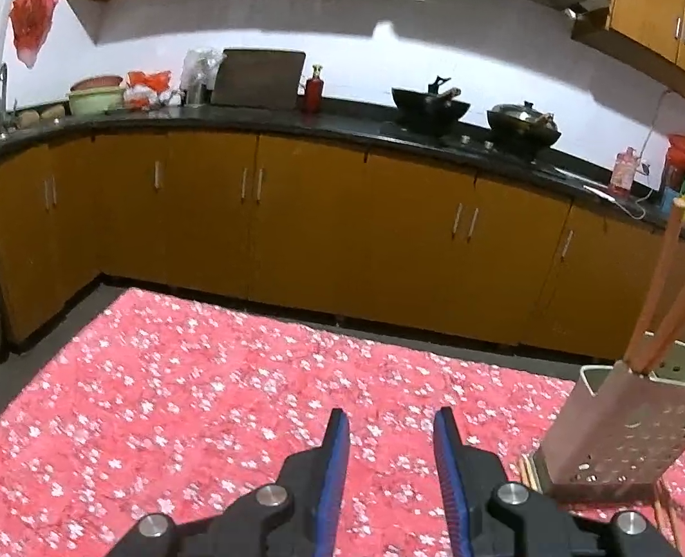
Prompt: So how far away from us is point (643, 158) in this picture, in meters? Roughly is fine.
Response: Roughly 1.60 meters

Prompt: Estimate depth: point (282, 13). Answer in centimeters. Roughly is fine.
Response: Roughly 159 centimeters

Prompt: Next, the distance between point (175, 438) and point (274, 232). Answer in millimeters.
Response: Roughly 1209 millimeters

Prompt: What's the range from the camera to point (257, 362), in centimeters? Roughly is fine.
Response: Roughly 38 centimeters

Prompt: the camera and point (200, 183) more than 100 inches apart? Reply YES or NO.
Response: NO

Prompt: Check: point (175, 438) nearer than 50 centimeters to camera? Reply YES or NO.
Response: YES

